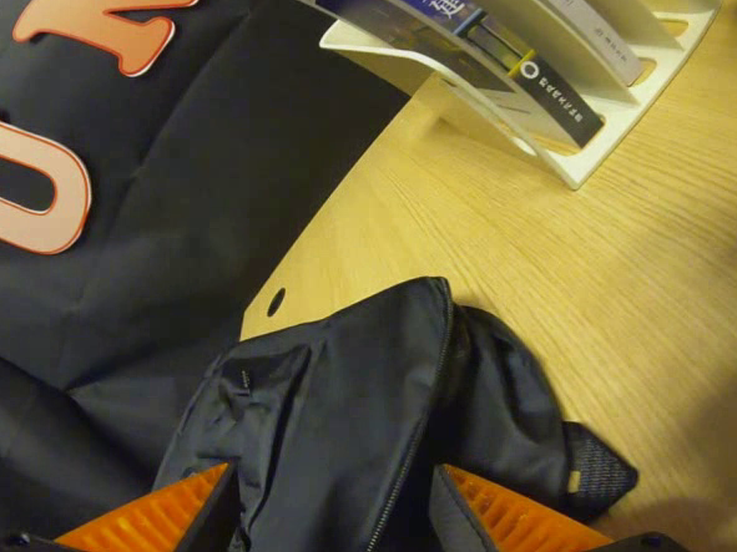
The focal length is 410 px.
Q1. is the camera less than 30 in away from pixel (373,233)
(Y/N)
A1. Y.

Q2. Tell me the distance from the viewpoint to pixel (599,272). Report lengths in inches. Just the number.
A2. 7.8

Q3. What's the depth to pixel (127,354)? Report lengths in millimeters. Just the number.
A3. 851

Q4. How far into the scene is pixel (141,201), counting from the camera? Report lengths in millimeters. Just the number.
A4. 644

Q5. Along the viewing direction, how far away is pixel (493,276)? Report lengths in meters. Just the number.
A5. 0.270

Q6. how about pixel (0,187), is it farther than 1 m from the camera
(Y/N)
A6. N.

